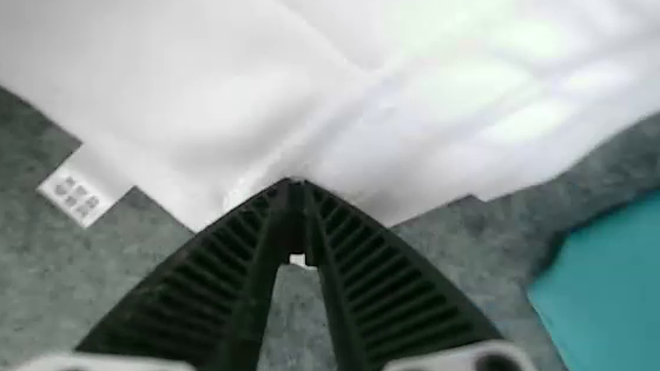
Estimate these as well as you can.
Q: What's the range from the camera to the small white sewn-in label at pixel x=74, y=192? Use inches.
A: The small white sewn-in label at pixel x=74, y=192 sits about 6 in away.
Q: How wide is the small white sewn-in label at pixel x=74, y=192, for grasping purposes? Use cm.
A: Around 2 cm across.
